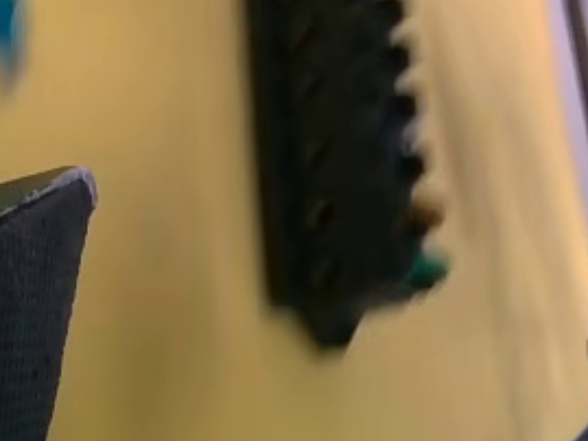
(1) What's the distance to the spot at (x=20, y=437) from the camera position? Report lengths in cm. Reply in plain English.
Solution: The spot at (x=20, y=437) is at a depth of 8 centimetres.
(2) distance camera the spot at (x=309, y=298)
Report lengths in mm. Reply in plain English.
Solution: The distance between the lens and the spot at (x=309, y=298) is 213 millimetres.
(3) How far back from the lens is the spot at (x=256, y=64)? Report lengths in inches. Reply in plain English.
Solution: The spot at (x=256, y=64) appears at a camera distance of 9 inches.
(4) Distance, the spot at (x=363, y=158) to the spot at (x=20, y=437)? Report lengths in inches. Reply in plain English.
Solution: A string stretched from the spot at (x=363, y=158) to the spot at (x=20, y=437) would measure 6 inches.
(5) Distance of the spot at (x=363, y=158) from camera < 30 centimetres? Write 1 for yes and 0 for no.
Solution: 1
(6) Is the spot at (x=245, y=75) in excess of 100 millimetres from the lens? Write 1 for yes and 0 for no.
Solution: 1
